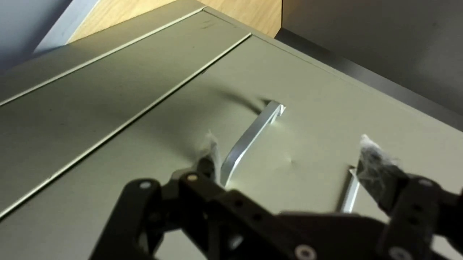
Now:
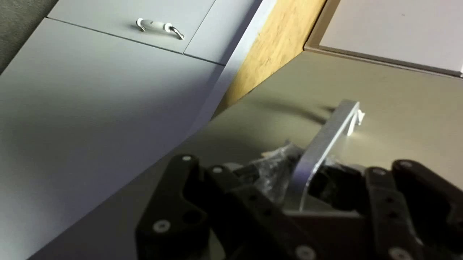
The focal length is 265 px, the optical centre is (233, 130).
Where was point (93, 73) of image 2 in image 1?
out of view
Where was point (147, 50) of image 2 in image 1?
out of view
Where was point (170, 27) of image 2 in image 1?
out of view
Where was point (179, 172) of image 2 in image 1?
on the gripper
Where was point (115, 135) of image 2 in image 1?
out of view
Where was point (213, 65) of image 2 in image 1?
out of view
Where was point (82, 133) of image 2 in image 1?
out of view
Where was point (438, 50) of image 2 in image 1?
out of view
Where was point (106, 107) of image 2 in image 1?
out of view
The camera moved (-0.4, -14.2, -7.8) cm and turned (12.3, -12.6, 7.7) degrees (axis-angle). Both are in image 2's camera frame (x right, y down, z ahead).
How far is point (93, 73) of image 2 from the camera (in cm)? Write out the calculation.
Match in image 1: out of view, so can't triangulate
Depth by eye ≈ 60.1 cm
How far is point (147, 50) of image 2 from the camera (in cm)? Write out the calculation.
Match in image 1: out of view, so can't triangulate
Depth by eye ≈ 56.6 cm
